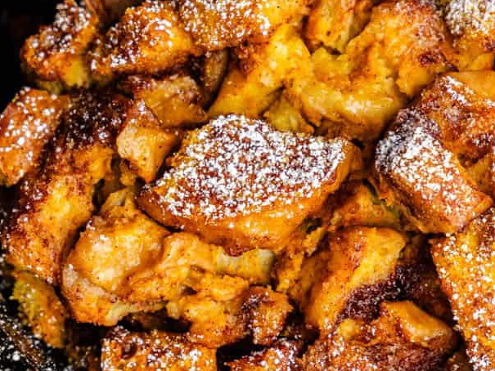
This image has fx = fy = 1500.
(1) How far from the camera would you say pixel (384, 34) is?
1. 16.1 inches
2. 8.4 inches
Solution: 1
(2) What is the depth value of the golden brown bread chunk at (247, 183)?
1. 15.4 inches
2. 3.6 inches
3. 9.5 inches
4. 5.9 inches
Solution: 1
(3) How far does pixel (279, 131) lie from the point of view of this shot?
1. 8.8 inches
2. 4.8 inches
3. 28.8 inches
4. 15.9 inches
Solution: 4
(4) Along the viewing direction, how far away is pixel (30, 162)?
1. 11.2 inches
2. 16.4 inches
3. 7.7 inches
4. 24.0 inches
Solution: 2
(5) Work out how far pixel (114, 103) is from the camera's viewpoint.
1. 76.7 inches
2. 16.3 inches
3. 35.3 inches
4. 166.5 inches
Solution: 2
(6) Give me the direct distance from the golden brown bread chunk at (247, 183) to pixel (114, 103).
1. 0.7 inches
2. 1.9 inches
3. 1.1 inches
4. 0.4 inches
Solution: 2
